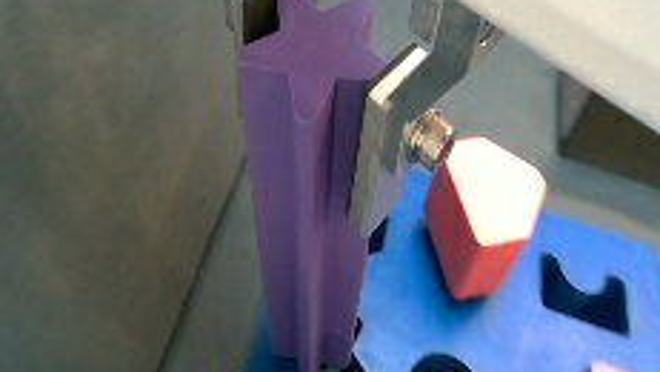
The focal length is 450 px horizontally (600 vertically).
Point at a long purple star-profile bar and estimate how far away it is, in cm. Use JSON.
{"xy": [304, 87], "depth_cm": 11.6}
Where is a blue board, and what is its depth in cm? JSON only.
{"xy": [521, 353], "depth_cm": 25.0}
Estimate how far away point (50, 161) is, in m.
0.253
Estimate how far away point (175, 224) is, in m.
0.310
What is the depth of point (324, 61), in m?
0.121
